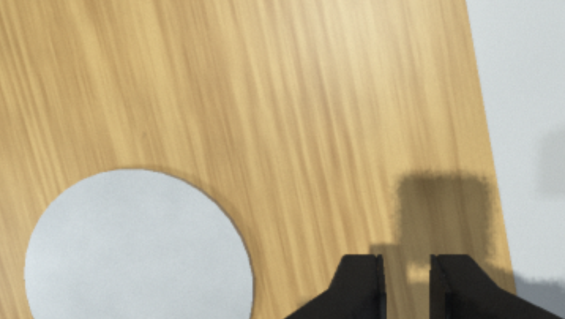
is point <71, 103> nearer to camera compared to point <543, 242>
[a] No
[b] Yes
=> a
Could you work out the distance between the coaster at pixel <139, 280> and point <71, 103>?
[a] 54 mm
[b] 76 mm
[c] 39 mm
[d] 27 mm
=> b
Quick one: depth of the coaster at pixel <139, 280>?
[a] 41 mm
[b] 74 mm
[c] 232 mm
[d] 131 mm
=> c
Say the depth of point <289, 38>.
[a] 137 mm
[b] 214 mm
[c] 333 mm
=> b
Say how far point <316, 204> is from point <289, 38>.
[a] 41 mm
[b] 66 mm
[c] 25 mm
=> b
Distance of point <390, 307> from camera < 100 mm?
[a] No
[b] Yes
=> a
Camera-to-point <240, 273> range?
[a] 51 mm
[b] 469 mm
[c] 224 mm
[d] 107 mm
=> c
